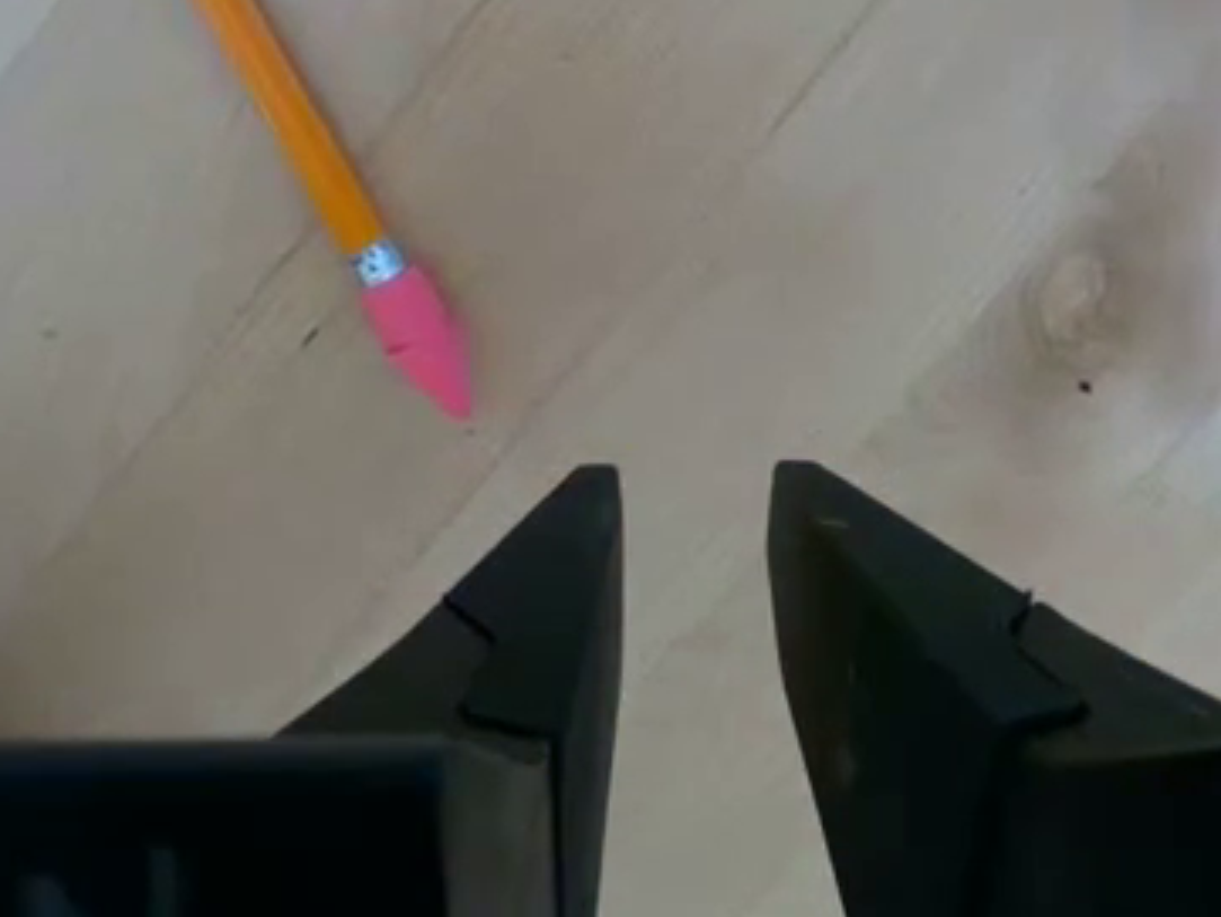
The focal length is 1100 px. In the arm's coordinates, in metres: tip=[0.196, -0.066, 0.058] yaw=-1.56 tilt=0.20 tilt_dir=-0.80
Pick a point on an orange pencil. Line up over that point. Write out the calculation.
Orange pencil: at (417, 326)
Spot straight below the gripper: (591, 364)
Gap right in the picture ~ -0.027 m
Gap up in the picture ~ 0.008 m
Picture right, in the arm's axes = (cos(yaw), sin(yaw)) = (cos(-1.56), sin(-1.56)) = (0.011, -1.000)
Picture up, in the arm's axes = (-sin(yaw), cos(yaw)) = (1.000, 0.011)
Move = gap right * picture right + gap up * picture up = -0.027 * (0.011, -1.000) + 0.008 * (1.000, 0.011) = (0.008, 0.027) m
Goal = tip + move = (0.196, -0.066) + (0.008, 0.027) = (0.204, -0.039) m
Length of the move = sqrt(0.008**2 + 0.027**2) = 0.028 m
Lined up to begin with (within 0.02 m)? 0.028 >= 0.02, so no
